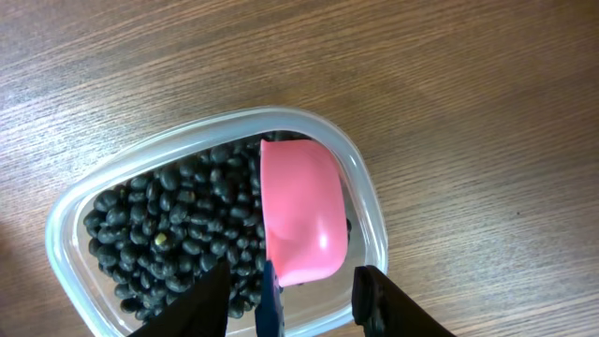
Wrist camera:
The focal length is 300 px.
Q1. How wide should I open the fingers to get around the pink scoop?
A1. 4 cm

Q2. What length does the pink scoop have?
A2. 7 cm

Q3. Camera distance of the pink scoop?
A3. 14 cm

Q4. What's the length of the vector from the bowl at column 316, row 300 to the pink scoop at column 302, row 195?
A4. 6 cm

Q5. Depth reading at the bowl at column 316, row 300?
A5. 16 cm

